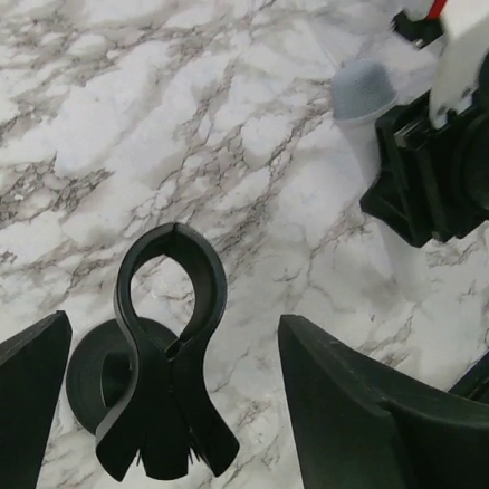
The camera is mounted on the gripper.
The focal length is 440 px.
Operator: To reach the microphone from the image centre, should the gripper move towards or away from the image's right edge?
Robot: towards
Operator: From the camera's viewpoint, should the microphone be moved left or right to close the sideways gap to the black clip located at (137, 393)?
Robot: left
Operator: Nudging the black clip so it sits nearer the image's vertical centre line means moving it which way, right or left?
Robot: right
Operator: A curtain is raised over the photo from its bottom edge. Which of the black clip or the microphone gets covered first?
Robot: the black clip
